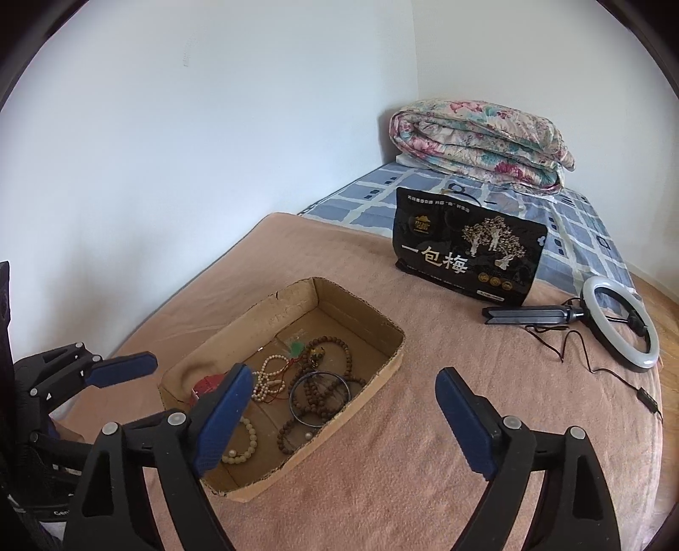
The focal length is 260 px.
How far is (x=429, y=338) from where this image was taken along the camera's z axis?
340 millimetres

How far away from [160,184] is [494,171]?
103.9 cm

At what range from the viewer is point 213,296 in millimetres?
437

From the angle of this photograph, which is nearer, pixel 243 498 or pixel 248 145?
pixel 243 498

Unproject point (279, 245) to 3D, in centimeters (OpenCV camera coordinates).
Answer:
(-13.1, -10.3, 53.8)

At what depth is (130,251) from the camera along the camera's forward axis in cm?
35.5

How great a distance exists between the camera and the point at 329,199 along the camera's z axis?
0.752m

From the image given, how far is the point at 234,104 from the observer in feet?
1.334

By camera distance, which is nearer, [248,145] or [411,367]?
[411,367]

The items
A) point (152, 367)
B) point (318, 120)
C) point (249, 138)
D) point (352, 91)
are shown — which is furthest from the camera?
point (352, 91)

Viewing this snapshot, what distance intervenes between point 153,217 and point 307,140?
0.457 m

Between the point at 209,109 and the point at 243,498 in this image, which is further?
the point at 209,109

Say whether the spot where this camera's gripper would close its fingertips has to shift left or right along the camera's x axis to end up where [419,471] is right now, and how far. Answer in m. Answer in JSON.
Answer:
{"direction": "right", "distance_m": 0.080}

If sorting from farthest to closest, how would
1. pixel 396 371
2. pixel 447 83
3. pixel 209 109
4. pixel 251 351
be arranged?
1. pixel 447 83
2. pixel 209 109
3. pixel 251 351
4. pixel 396 371

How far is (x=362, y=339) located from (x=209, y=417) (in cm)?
28.1

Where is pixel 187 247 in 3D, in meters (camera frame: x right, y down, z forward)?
(-0.315, -0.096, 0.462)

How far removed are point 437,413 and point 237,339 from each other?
26.2cm

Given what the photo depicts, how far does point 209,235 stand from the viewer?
49.9 centimetres

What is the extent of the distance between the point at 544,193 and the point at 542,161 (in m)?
0.138

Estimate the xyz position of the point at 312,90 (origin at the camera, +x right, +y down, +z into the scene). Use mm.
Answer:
(-78, -565, 558)

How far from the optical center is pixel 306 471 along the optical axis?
227mm

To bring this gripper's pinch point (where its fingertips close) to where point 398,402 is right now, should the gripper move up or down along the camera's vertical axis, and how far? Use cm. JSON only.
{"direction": "down", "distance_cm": 8.8}

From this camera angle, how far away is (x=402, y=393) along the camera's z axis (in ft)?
0.940

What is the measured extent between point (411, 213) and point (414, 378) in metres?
0.243

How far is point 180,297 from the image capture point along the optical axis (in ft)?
1.450

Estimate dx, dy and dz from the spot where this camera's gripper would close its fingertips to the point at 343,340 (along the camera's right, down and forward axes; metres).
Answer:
(0.002, 0.025, 0.217)

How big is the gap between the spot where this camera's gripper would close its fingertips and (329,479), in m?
0.177
